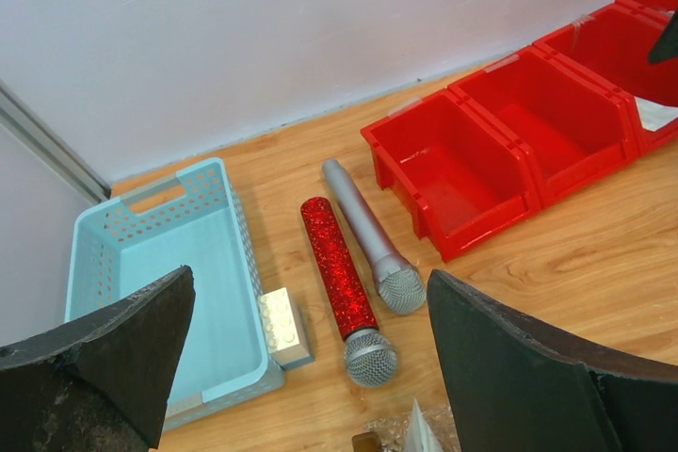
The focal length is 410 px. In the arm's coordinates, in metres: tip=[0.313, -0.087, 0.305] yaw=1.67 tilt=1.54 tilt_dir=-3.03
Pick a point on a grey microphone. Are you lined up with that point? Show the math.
Grey microphone: pixel (396, 277)
Going straight down, the gripper lands at: (384, 416)
Error right in the image: about 0.023 m
Error up in the image: about 0.132 m
Image right, in the arm's axes = (cos(yaw), sin(yaw)) = (cos(1.67), sin(1.67)) = (-0.099, 0.995)
Image up, in the arm's axes = (-sin(yaw), cos(yaw)) = (-0.995, -0.099)
Move = error right * image right + error up * image up = 0.023 * (-0.099, 0.995) + 0.132 * (-0.995, -0.099) = (-0.134, 0.010) m
Goal = tip + move = (0.313, -0.087) + (-0.134, 0.010) = (0.179, -0.077) m
Length of the move = sqrt((-0.134)^2 + 0.010^2) = 0.134 m
Lined up (within 0.02 m)? 0.134 >= 0.02, so no
